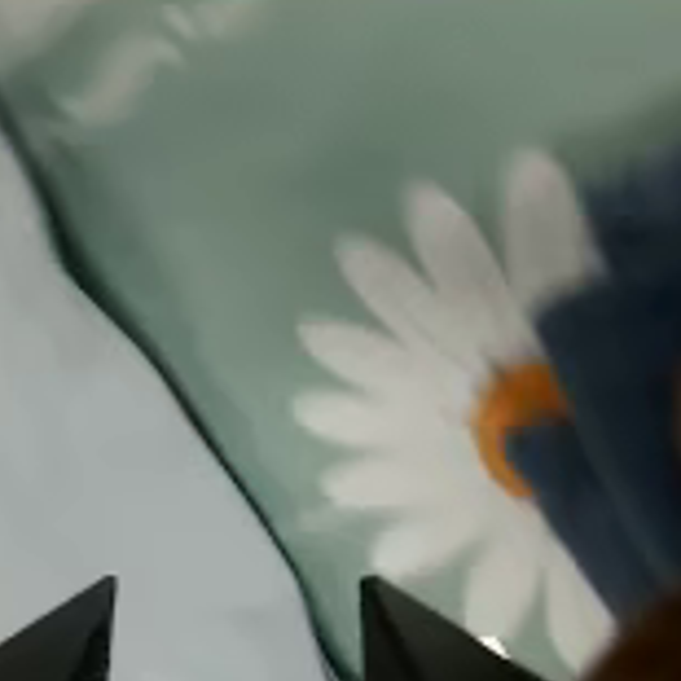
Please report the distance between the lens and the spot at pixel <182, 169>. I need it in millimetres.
Close to 237 millimetres.

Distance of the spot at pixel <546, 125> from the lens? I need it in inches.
It's about 7.9 inches away.

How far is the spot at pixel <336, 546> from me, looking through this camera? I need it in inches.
Roughly 10.4 inches.

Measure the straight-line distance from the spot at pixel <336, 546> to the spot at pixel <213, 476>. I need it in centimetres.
They're about 3.9 centimetres apart.

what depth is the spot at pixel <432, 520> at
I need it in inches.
Close to 9.7 inches.

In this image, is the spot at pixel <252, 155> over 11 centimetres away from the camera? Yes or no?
yes

